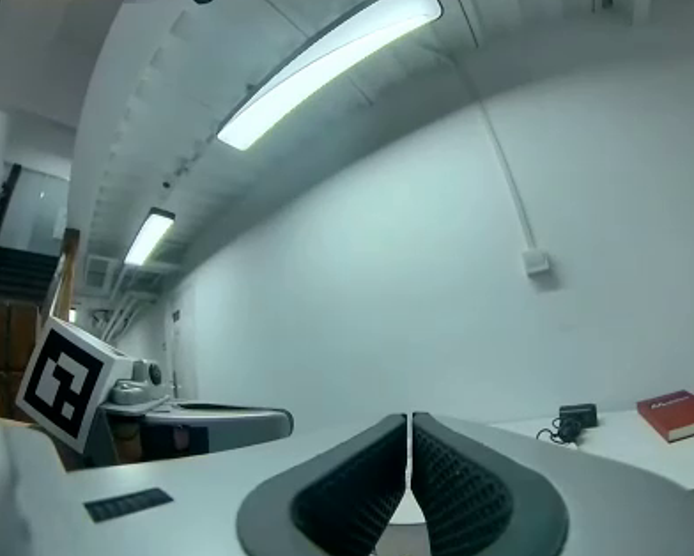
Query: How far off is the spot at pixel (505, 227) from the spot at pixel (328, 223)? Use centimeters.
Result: Roughly 98.2 centimeters
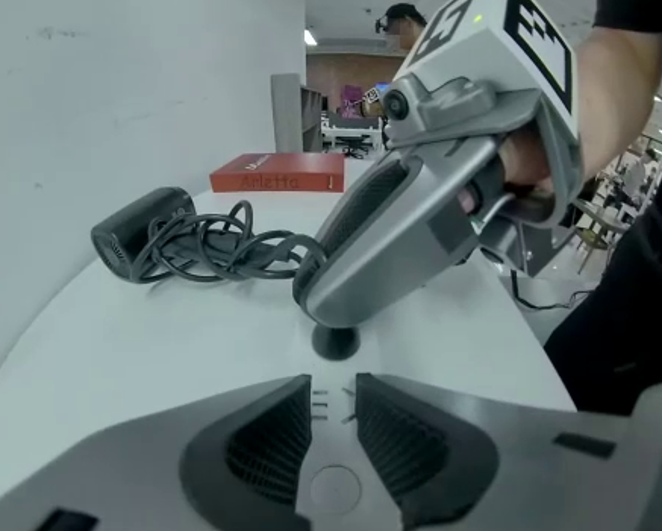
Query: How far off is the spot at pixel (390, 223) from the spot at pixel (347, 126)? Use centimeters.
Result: Roughly 421.4 centimeters
